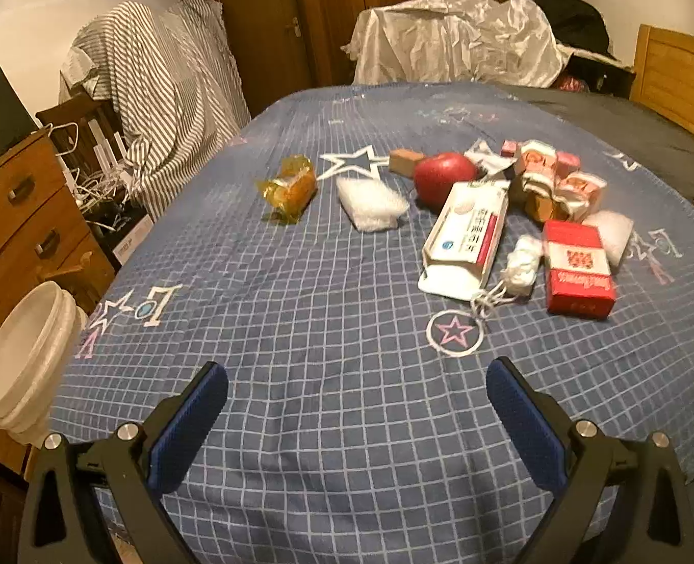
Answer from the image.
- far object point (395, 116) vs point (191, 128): Point (191, 128)
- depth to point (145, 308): 10.7 inches
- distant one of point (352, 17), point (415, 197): Point (352, 17)
